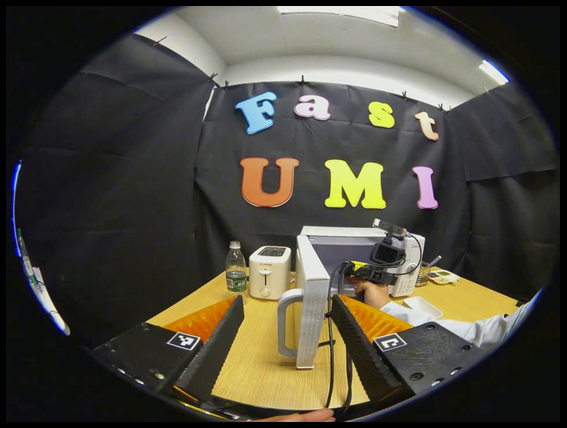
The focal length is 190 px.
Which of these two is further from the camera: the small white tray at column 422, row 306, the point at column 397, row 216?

the point at column 397, row 216

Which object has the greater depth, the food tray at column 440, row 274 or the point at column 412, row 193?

the point at column 412, row 193

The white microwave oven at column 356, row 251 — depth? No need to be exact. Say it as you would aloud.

fifty-one centimetres

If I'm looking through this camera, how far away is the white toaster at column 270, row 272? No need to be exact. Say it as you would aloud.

fifty centimetres

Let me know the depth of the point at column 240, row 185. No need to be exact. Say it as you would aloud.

ninety-three centimetres

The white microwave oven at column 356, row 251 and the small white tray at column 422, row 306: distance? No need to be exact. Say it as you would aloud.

twenty-nine centimetres

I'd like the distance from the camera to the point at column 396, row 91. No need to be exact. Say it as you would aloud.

eighty-nine centimetres

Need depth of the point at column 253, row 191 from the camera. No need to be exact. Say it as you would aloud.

ninety-three centimetres

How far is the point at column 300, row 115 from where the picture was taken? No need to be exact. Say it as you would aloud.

ninety-four centimetres

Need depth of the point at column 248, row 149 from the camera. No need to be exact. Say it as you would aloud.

ninety-five centimetres

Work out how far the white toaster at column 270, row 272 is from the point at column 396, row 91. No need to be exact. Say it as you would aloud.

one hundred fifty-eight centimetres

